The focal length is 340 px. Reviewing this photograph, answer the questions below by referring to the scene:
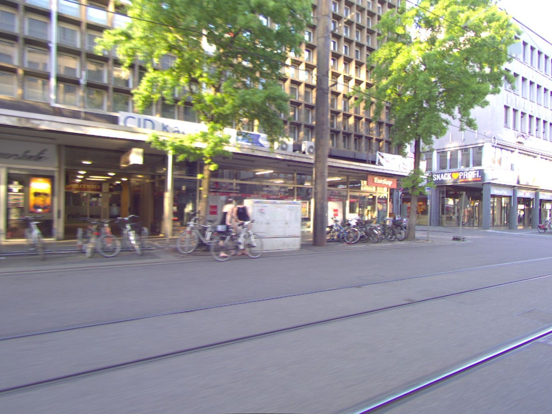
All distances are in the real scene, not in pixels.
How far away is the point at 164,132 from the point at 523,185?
36694 millimetres

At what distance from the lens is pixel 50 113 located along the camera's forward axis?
11.5 meters

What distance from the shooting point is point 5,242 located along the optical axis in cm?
1056

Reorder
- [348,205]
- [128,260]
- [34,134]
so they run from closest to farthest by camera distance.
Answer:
1. [128,260]
2. [34,134]
3. [348,205]

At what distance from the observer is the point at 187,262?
27.6 feet

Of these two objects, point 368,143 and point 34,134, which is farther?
point 368,143

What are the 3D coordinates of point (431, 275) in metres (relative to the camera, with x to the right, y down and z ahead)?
(3.65, 1.55, 8.11)

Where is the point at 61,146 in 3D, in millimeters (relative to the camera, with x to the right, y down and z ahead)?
(-7844, -2132, 12147)

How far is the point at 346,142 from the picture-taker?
66.4 ft

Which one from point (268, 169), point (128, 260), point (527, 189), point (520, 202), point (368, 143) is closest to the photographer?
point (128, 260)

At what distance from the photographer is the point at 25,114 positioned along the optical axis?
29.9ft

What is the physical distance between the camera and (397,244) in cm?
1394

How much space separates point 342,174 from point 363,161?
1.50 metres

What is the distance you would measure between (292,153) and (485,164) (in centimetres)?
2289

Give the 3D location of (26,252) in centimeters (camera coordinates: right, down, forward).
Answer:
(-650, 113, 863)

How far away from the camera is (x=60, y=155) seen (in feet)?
39.8

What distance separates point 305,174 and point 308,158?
21.2 feet

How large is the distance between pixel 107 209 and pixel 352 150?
21.8 m

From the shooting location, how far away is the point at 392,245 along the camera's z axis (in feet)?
44.6

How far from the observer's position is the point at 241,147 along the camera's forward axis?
524 inches

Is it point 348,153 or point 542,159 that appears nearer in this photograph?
point 348,153

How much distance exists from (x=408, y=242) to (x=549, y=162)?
34473 mm

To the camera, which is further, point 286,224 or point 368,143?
point 368,143
